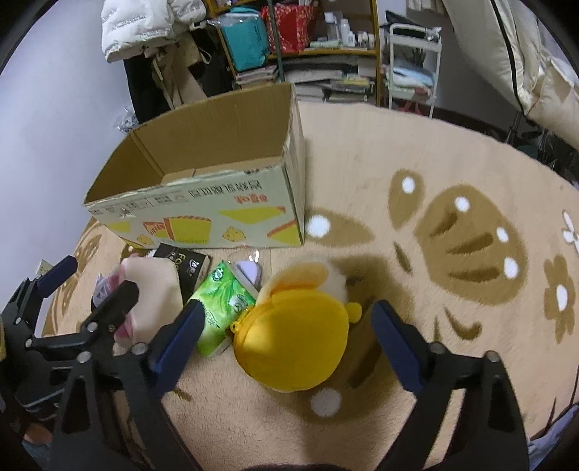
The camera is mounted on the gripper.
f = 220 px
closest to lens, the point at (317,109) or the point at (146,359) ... The point at (146,359).
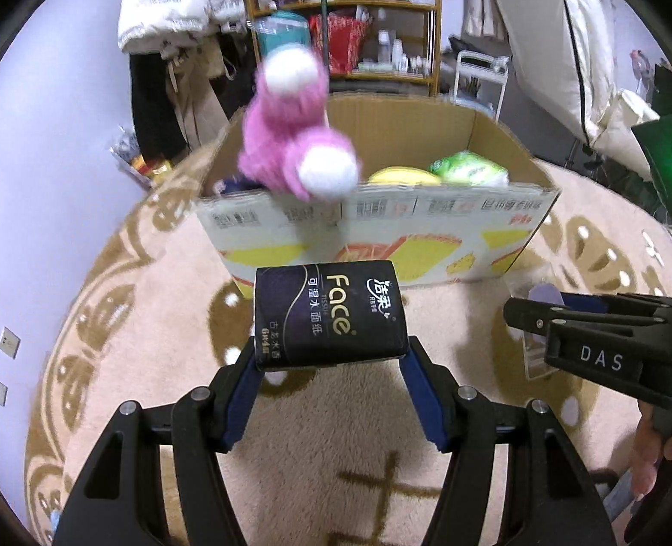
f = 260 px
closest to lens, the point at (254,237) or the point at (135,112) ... The point at (254,237).
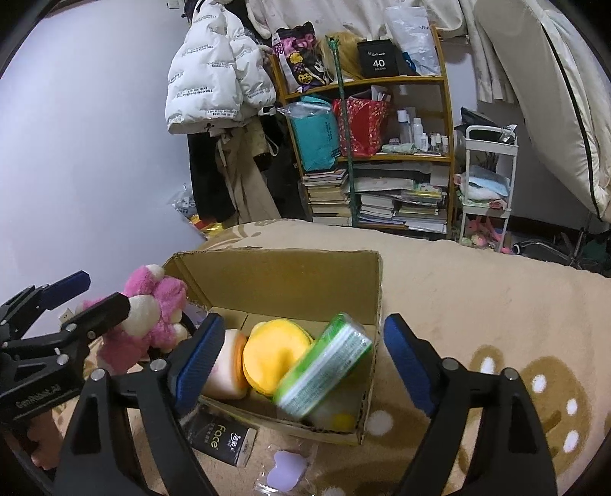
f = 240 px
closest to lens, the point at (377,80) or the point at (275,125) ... The point at (377,80).
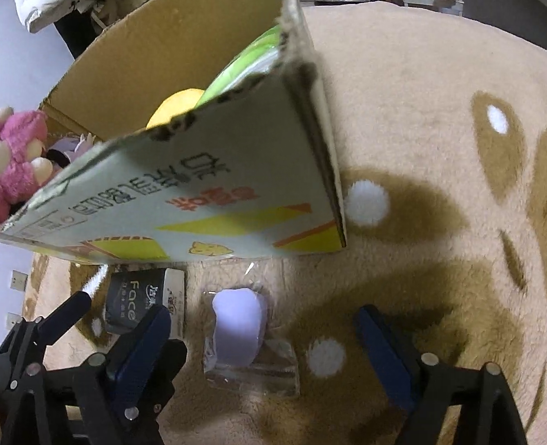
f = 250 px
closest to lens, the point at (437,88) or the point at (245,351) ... The point at (245,351).
